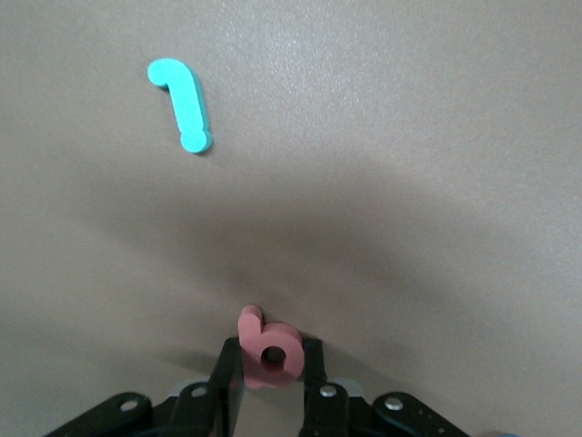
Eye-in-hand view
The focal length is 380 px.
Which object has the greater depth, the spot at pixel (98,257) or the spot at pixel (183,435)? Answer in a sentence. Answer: Between the spot at pixel (98,257) and the spot at pixel (183,435), the greater distance from the camera belongs to the spot at pixel (98,257).
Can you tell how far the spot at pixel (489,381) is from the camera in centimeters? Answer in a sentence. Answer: The camera sees the spot at pixel (489,381) at a depth of 15.5 cm.
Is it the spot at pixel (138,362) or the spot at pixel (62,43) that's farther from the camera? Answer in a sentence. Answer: Of the spot at pixel (138,362) and the spot at pixel (62,43), the camera is farther from the spot at pixel (138,362).
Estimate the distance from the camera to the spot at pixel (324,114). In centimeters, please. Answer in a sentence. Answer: Along the camera's viewing axis, the spot at pixel (324,114) is 13.7 cm out.
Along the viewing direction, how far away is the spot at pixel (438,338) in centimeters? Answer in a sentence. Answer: Seen from the camera, the spot at pixel (438,338) lies at a depth of 15.2 cm.
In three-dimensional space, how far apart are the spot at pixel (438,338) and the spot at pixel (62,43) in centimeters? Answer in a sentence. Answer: The spot at pixel (438,338) and the spot at pixel (62,43) sit about 17.9 cm from each other.
